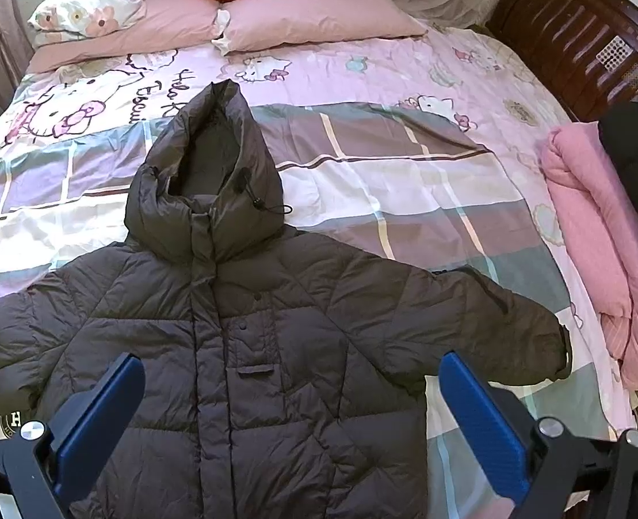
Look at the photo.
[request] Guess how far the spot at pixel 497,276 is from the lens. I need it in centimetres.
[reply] 62.8cm.
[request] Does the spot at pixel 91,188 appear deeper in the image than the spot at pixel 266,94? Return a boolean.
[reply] False
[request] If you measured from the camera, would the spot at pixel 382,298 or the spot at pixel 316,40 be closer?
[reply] The spot at pixel 382,298.
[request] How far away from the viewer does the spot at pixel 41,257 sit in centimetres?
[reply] 51.4cm.
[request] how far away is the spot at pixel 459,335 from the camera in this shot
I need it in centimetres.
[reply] 51.1cm.
